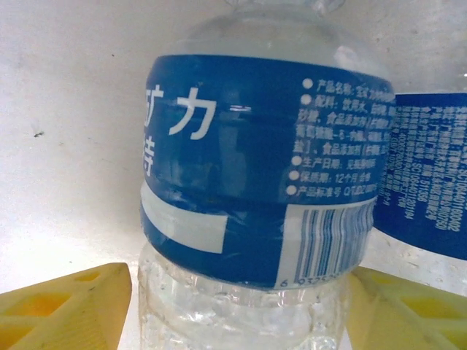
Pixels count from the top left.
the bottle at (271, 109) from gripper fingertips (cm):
6
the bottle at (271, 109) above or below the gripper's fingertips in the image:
above
